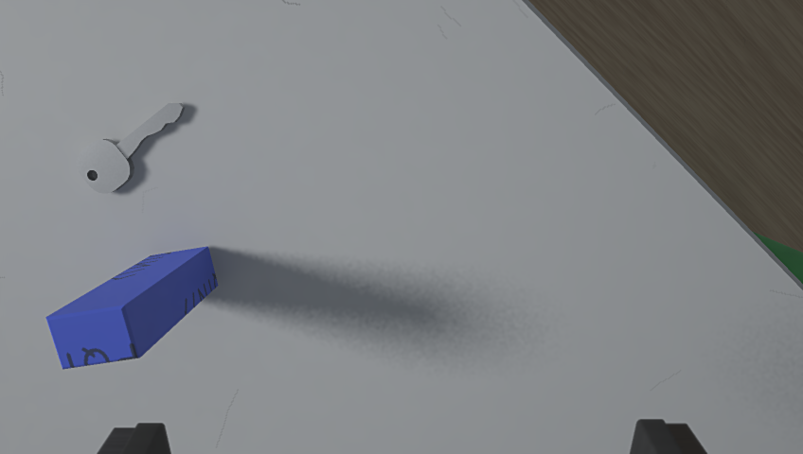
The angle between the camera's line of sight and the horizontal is 77°.
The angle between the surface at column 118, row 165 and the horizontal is 0°.
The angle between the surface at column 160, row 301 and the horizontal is 90°.
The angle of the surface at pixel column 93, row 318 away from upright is 88°.
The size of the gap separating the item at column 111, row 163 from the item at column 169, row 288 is 3 centimeters.
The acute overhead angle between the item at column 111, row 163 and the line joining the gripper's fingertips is 36°.
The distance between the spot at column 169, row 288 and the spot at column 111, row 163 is 6 centimeters.
